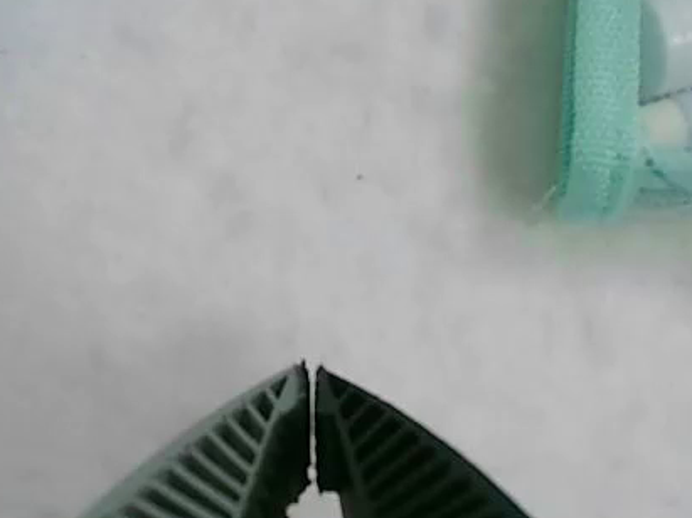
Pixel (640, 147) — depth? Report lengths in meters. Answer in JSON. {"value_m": 0.152}
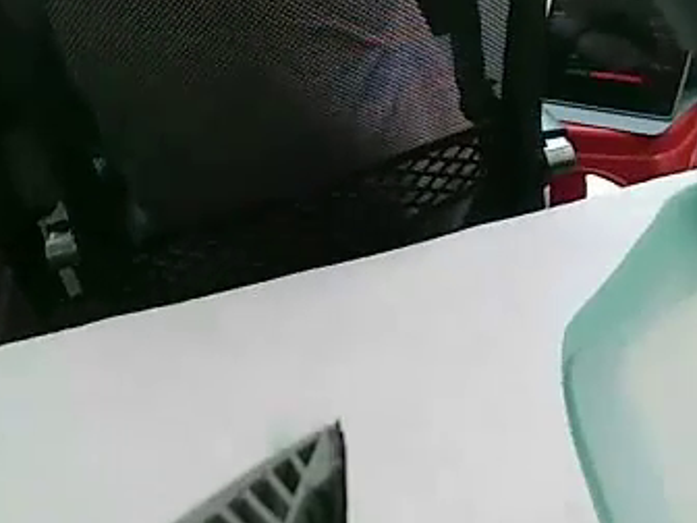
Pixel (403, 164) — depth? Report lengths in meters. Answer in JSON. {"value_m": 0.891}
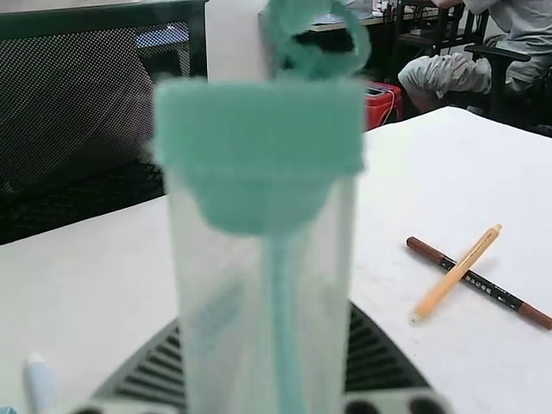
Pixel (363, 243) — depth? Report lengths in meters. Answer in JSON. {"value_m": 0.417}
